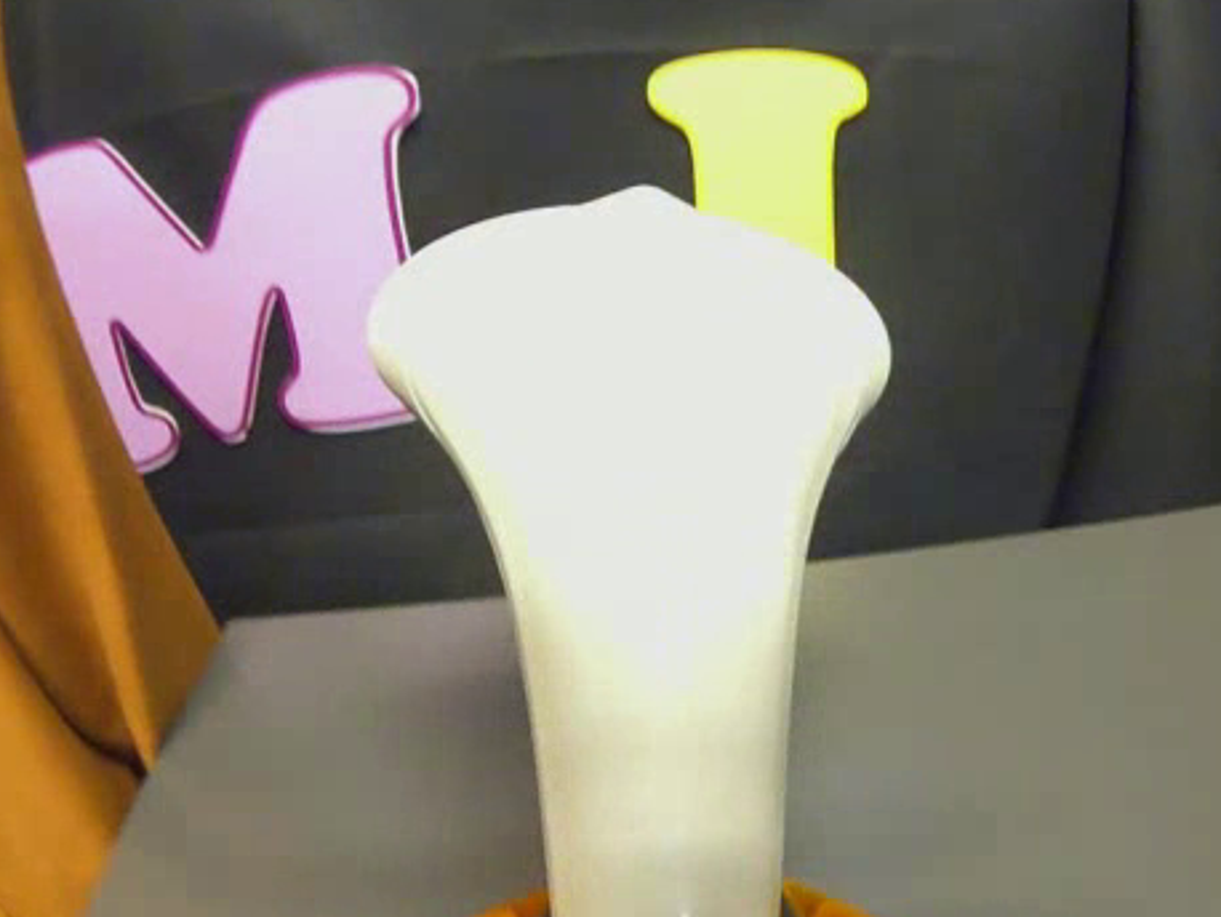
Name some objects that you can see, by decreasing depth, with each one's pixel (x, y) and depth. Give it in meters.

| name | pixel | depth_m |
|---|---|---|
| yellow letter | [761, 126] | 0.571 |
| purple letter M | [310, 222] | 0.555 |

